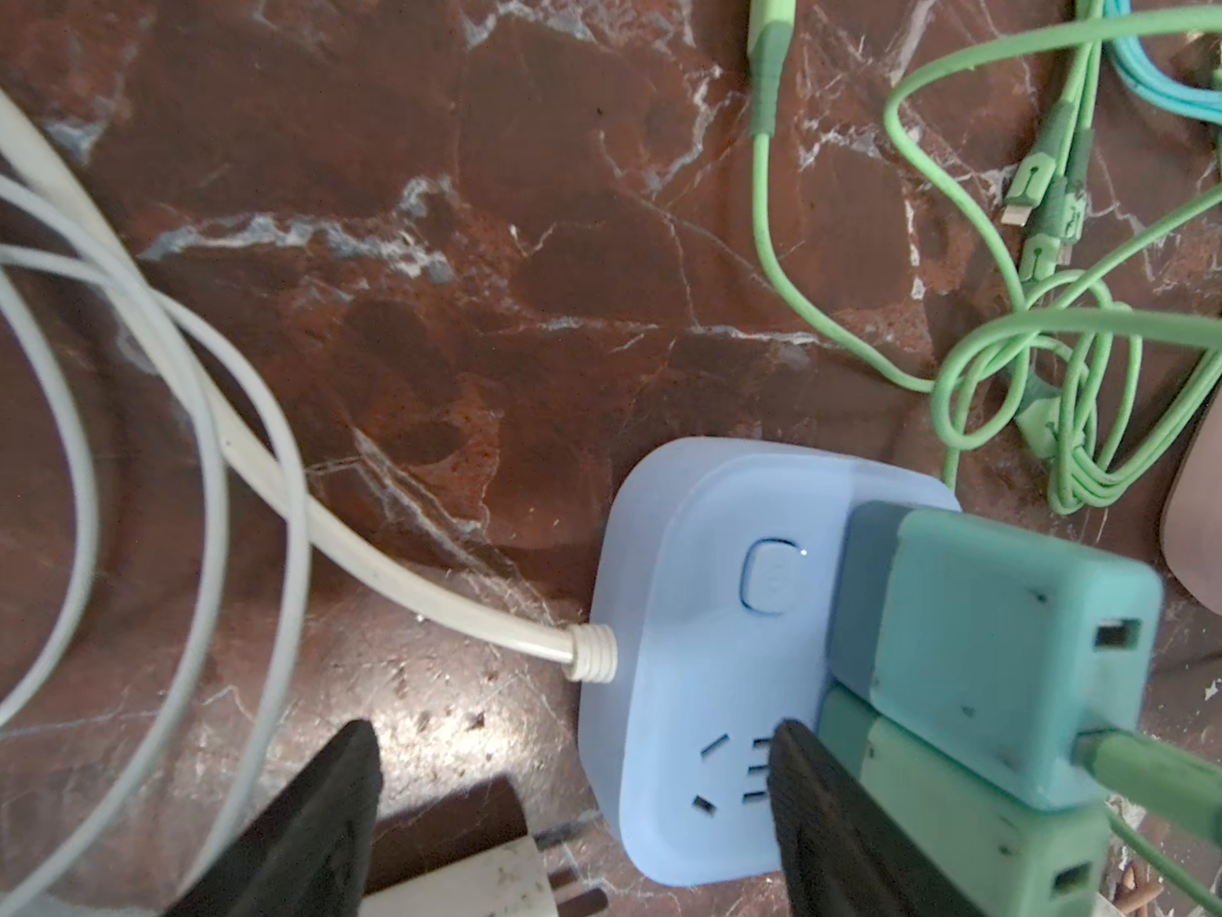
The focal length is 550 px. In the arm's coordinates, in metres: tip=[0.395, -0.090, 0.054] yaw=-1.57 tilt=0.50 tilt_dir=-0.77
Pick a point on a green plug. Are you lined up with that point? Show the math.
Green plug: pixel (965, 843)
Going straight down, the gripper lands at: (504, 640)
Error right in the image ~ 0.069 m
Error up in the image ~ -0.020 m
Image right, in the arm's axes = (cos(yaw), sin(yaw)) = (cos(-1.57), sin(-1.57)) = (0.001, -1.000)
Image up, in the arm's axes = (-sin(yaw), cos(yaw)) = (1.000, 0.001)
Move = error right * image right + error up * image up = 0.069 * (0.001, -1.000) + (-0.020) * (1.000, 0.001) = (-0.020, -0.069) m
Goal = tip + move = (0.395, -0.090) + (-0.020, -0.069) = (0.375, -0.159) m
Length of the move = sqrt((-0.020)**2 + (-0.069)**2) = 0.072 m
Lined up (within 0.02 m)? 0.072 >= 0.02, so no
